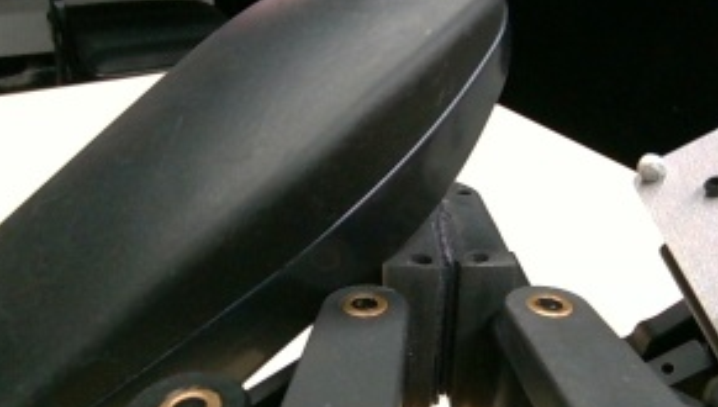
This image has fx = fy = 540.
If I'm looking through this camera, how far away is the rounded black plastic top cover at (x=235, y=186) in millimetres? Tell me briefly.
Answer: From the lens, the rounded black plastic top cover at (x=235, y=186) is about 77 mm away.
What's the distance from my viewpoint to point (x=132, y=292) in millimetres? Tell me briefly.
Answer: Point (x=132, y=292) has a depth from the camera of 73 mm.
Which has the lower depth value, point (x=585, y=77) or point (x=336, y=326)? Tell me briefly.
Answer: Of point (x=585, y=77) and point (x=336, y=326), the one in front from the camera's view is point (x=336, y=326).
